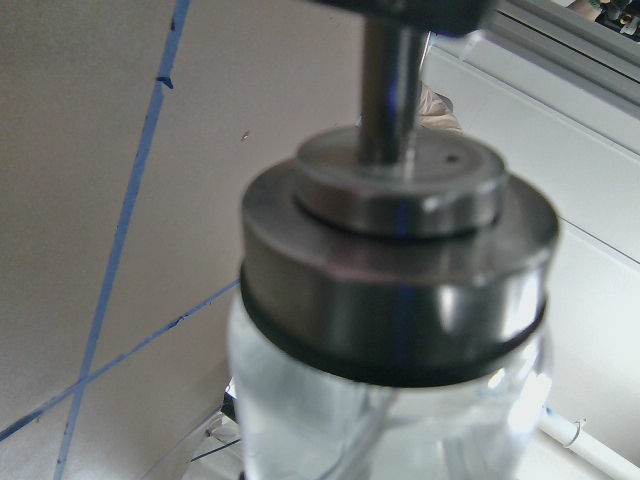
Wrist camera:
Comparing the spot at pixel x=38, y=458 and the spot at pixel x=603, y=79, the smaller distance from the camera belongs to the spot at pixel x=38, y=458.
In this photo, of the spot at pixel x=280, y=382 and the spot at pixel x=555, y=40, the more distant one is the spot at pixel x=555, y=40.
